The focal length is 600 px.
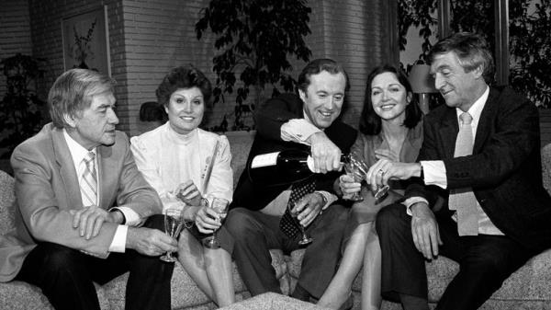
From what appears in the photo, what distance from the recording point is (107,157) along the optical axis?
8.02ft

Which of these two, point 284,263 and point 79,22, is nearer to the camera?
point 284,263

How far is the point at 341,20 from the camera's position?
751 cm

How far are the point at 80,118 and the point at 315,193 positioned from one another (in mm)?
1013

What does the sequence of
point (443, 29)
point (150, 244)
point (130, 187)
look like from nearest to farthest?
point (150, 244), point (130, 187), point (443, 29)

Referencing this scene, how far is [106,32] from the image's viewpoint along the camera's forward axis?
697cm

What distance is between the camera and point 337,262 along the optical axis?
2605 mm

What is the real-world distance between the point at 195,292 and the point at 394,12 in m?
6.15

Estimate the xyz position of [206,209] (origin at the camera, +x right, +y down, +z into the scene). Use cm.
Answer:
(-26, 20, 222)

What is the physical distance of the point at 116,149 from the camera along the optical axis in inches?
97.7

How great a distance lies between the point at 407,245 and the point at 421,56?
552cm

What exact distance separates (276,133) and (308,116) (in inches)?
12.3

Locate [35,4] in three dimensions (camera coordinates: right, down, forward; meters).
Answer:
(-3.32, -2.08, 8.33)

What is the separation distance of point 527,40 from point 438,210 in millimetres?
4749

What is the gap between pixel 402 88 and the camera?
2.80 meters

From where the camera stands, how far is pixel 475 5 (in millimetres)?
6887

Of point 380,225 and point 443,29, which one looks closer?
point 380,225

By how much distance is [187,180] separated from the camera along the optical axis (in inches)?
104

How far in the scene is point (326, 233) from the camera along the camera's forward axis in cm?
258

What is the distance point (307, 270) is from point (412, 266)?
17.6 inches

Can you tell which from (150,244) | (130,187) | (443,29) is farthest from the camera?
(443,29)

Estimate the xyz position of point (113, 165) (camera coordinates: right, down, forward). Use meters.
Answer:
(-0.66, 0.04, 2.44)

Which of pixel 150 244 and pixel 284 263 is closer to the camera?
pixel 150 244
